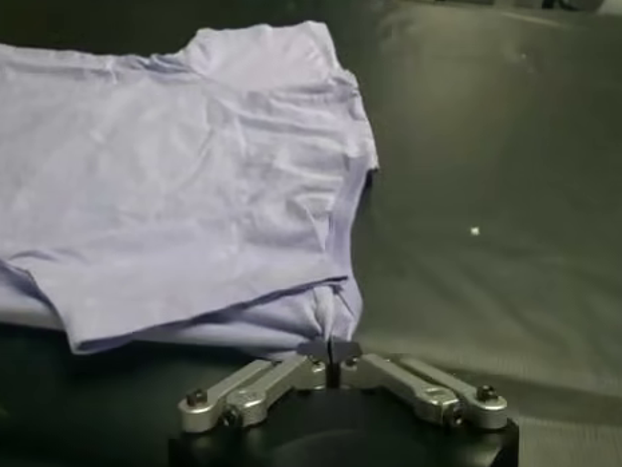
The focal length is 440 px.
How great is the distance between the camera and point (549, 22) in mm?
530

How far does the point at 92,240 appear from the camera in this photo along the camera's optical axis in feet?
0.957

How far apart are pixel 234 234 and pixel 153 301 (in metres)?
0.069

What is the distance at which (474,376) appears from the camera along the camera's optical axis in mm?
248

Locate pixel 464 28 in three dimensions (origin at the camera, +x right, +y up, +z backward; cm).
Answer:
(18.0, 24.0, -52.0)

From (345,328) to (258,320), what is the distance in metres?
0.052

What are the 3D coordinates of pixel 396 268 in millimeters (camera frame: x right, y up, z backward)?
(58, -23, -298)

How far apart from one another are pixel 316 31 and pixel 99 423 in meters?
0.432

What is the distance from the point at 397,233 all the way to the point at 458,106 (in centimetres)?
17.5

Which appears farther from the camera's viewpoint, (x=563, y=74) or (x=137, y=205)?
(x=563, y=74)

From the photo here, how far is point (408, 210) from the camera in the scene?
0.332 metres

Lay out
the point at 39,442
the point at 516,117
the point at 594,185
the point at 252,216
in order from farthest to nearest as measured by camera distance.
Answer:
the point at 516,117, the point at 594,185, the point at 252,216, the point at 39,442

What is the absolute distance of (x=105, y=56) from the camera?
46.1 cm

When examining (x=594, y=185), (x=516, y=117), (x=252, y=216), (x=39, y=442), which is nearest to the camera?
(x=39, y=442)

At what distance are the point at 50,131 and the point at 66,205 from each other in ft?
0.336

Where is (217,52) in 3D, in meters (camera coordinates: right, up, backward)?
(-0.098, 0.188, -0.462)

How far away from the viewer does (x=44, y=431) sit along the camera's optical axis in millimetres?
231

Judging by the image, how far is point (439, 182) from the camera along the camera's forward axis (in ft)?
1.155

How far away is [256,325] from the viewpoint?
264 millimetres

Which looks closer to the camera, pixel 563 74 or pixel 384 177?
pixel 384 177

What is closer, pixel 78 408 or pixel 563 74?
pixel 78 408

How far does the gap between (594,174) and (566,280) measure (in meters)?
0.119

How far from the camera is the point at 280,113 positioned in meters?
0.392
